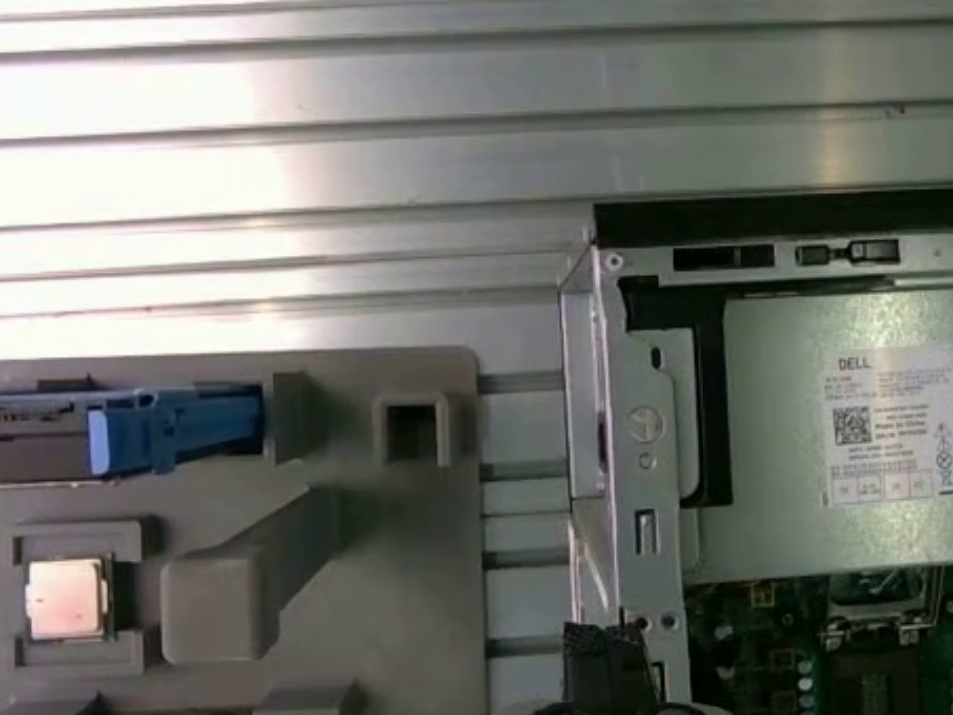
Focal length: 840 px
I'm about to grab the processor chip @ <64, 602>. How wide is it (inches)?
1.3 in
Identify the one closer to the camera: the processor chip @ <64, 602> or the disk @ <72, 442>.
the disk
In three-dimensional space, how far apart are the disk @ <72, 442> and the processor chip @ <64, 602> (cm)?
17.3 cm
